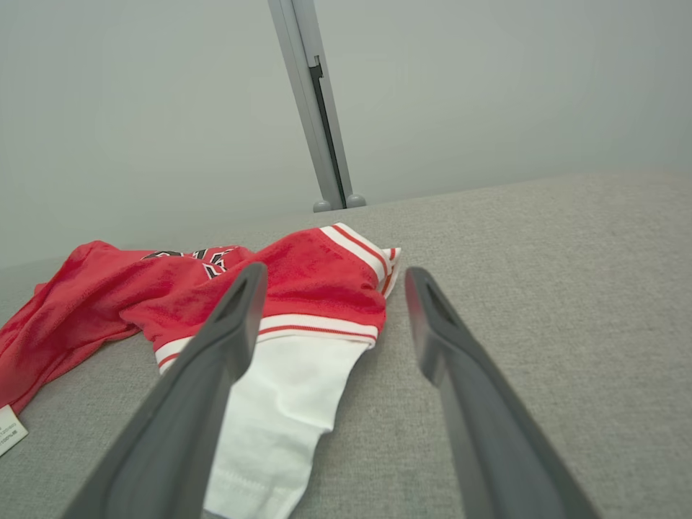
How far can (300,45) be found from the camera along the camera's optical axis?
1.882 ft

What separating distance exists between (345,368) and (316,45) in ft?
1.84

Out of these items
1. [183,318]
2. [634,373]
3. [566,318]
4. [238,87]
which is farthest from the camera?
[238,87]

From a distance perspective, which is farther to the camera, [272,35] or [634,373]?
[272,35]

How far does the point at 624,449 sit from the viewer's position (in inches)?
6.38

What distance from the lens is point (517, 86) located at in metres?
0.57

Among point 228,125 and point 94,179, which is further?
point 94,179

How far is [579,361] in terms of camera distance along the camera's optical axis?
200 mm

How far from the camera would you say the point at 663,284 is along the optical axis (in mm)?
232

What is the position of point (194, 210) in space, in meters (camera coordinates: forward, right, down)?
(0.764, -0.331, -0.109)

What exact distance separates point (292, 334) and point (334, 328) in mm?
26

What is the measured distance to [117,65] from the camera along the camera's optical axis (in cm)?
60.5

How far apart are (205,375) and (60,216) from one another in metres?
0.99

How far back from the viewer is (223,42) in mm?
572

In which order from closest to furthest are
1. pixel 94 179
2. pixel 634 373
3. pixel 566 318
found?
pixel 634 373, pixel 566 318, pixel 94 179

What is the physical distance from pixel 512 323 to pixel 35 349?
0.34 metres

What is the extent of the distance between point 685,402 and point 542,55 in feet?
1.82

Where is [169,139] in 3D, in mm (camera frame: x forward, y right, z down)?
(677, -345, -235)

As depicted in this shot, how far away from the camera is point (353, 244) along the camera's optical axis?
0.24 meters

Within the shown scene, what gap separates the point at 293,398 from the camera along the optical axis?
18.8cm

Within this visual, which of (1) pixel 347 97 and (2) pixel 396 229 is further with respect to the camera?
(1) pixel 347 97

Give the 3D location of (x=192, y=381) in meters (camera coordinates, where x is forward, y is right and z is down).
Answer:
(0.068, -0.030, 0.024)

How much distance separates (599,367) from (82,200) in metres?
0.96
